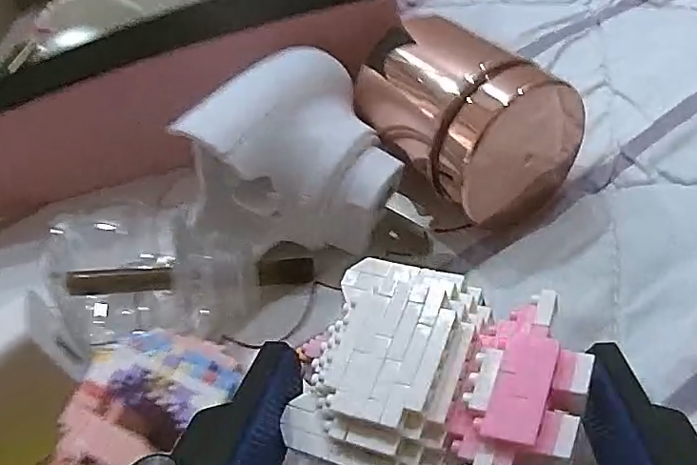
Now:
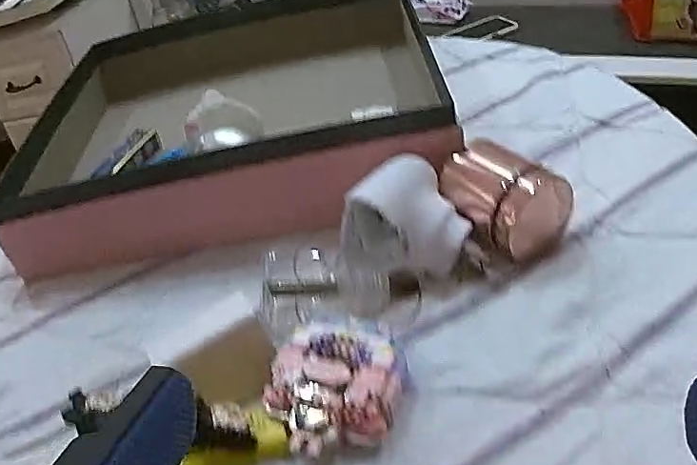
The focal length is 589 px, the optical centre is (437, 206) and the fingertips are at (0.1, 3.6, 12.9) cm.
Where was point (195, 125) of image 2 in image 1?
[46, 28]
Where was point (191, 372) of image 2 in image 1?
out of view
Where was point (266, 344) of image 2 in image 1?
[61, 379]
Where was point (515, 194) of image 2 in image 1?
[472, 112]
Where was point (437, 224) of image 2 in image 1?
[334, 166]
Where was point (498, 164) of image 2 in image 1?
[455, 59]
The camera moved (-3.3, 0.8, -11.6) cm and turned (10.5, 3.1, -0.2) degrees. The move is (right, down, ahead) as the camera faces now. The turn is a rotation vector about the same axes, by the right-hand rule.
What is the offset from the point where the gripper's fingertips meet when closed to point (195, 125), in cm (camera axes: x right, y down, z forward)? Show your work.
In image 1: (46, 28)
Lens distortion: too large to triangulate
Depth ≈ 31.1 cm
Right of the camera ≈ -13.7 cm
Down from the camera ≈ -4.6 cm
From the fingertips = (right, down, depth) - fingertips = (-13.7, -4.6, 31.1) - (0.1, 3.6, 12.9) = (-13.8, -8.2, 18.2) cm
Between the fingers? no
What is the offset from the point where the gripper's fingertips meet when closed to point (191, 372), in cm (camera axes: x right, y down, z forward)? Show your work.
In image 1: out of view, so can't triangulate
Depth ≈ 20.6 cm
Right of the camera ≈ -9.5 cm
Down from the camera ≈ 6.4 cm
From the fingertips = (right, down, depth) - fingertips = (-9.5, 6.4, 20.6) - (0.1, 3.6, 12.9) = (-9.6, 2.8, 7.7) cm
Between the fingers? no
